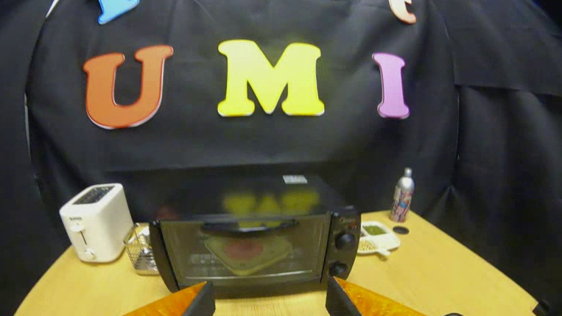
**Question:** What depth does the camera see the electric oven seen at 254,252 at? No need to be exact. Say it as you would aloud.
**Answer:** thirty-three centimetres

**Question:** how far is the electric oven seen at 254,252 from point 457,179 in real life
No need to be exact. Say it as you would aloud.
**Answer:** one hundred four centimetres

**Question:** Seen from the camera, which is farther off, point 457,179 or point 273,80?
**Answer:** point 457,179

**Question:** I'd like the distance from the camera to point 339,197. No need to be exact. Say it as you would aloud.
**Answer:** thirty-nine centimetres

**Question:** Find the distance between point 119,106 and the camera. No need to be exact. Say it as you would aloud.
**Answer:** fifty-nine centimetres

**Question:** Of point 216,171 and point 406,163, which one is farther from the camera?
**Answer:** point 406,163

